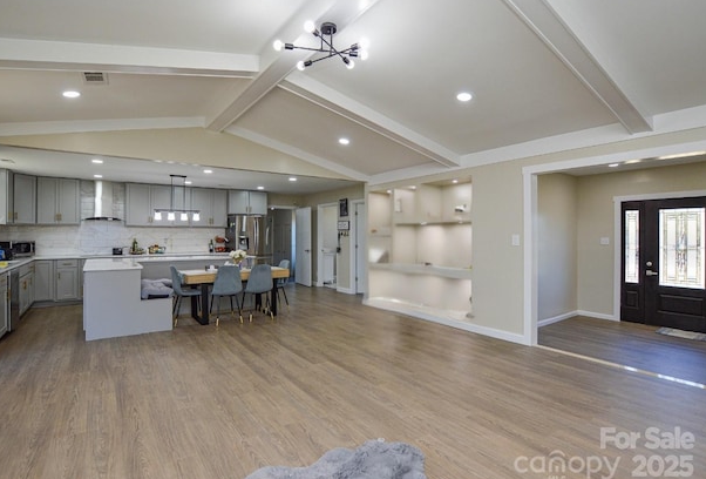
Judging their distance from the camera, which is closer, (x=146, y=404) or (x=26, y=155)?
(x=146, y=404)

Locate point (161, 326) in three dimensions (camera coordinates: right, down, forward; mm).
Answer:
(-2588, 1179, 5152)

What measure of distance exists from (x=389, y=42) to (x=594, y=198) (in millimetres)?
4784

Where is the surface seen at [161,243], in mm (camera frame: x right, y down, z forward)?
(-4078, 89, 8127)

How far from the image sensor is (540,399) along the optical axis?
10.1 feet

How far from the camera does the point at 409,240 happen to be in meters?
6.91

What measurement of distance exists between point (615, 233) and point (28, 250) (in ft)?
31.7

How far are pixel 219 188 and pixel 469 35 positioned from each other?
677 cm

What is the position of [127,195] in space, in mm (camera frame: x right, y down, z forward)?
(-4437, -862, 7505)

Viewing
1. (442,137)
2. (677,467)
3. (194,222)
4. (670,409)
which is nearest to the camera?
(677,467)

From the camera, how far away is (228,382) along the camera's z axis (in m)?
3.40

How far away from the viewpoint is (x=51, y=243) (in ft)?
23.2

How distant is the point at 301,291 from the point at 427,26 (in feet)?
21.9

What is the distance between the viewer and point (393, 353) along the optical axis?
4.22 meters

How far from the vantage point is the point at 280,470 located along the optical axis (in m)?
2.08

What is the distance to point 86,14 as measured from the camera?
246 cm

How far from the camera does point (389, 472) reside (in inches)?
81.3

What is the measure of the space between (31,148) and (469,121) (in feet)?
16.1

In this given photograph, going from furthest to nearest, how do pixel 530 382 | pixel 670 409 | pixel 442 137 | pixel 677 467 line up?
pixel 442 137
pixel 530 382
pixel 670 409
pixel 677 467

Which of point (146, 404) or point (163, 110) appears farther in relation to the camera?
point (163, 110)

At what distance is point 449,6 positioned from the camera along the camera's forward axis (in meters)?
2.62

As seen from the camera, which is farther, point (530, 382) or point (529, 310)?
point (529, 310)

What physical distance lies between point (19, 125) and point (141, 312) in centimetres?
252
